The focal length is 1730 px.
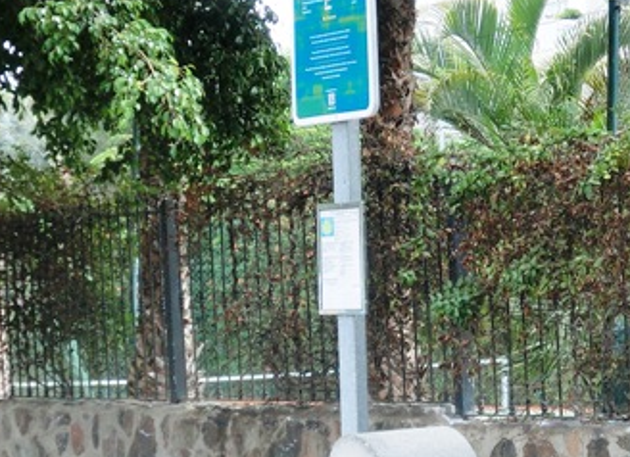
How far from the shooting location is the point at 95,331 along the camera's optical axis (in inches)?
565

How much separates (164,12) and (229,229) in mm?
1832

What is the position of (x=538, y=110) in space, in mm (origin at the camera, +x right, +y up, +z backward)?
(3019, 1594, -23239)

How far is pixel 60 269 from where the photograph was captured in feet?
48.3

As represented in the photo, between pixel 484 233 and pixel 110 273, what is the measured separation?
4095 millimetres

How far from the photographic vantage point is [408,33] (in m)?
12.5

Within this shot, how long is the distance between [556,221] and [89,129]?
15.0 feet

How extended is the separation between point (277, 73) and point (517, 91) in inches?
442

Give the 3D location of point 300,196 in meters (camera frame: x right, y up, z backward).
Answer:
(-0.10, 0.22, -12.21)

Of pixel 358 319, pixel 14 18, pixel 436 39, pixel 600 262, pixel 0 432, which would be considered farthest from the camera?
pixel 436 39

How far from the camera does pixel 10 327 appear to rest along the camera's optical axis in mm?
15197

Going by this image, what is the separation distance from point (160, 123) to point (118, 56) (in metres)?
0.65

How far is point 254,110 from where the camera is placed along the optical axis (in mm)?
14063

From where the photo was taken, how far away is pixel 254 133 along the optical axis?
1420 cm

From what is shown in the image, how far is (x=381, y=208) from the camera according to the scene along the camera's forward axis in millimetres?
11844

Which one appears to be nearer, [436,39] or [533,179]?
[533,179]

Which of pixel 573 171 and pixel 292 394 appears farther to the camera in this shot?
pixel 292 394

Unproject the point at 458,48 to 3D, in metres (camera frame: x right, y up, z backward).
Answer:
(2.27, 2.85, -27.39)

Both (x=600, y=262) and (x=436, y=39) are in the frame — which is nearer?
(x=600, y=262)

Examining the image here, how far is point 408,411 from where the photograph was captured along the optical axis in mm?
11608

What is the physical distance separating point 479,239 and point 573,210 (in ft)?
2.78

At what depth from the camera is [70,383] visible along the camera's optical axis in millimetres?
14575

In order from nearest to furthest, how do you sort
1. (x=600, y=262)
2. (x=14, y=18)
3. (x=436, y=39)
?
(x=600, y=262) → (x=14, y=18) → (x=436, y=39)
